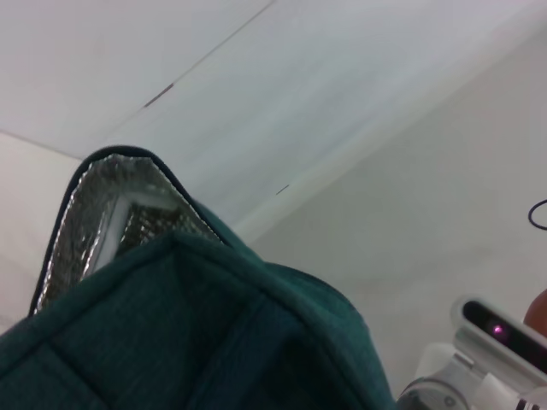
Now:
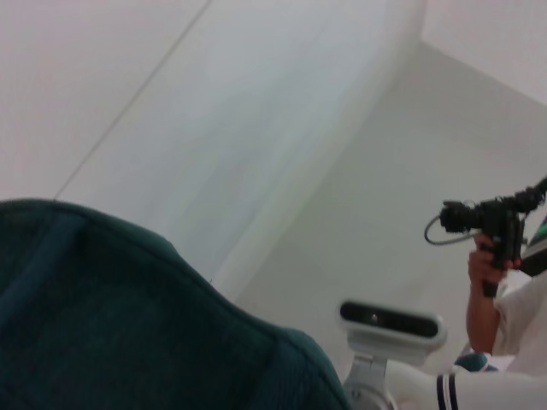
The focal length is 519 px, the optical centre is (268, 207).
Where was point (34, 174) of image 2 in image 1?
[160, 56]
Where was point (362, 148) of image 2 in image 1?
[489, 89]
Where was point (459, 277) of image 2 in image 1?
[537, 257]
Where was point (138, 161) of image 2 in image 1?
[264, 61]
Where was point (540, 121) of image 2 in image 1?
out of view
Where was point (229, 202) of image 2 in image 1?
[333, 117]
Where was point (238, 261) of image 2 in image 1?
[318, 172]
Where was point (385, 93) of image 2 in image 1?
[538, 35]
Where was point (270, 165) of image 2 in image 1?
[389, 88]
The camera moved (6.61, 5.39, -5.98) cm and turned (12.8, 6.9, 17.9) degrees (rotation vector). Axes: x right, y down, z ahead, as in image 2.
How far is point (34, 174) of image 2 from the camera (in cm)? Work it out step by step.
In image 1: (160, 56)
Lens distortion: small
Without the rotation = (160, 56) rotated by (-12.8, -6.9, -17.9) degrees = (74, 221)
Parallax in y = 221 - 174 = 47 px
Pixels from centre = 221 - 207 = 14 px
Depth = (focal length * move down - pixels from centre * move ahead) / parallax = (519 * 5.39 - 14 * (-5.98)) / 47 = (2797.41 - (-83.72)) / 47 = 2881.13 / 47 = 61.3 cm
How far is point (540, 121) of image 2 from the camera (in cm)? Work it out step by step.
In image 1: out of view, so can't triangulate
Estimated depth ≈ 180.9 cm
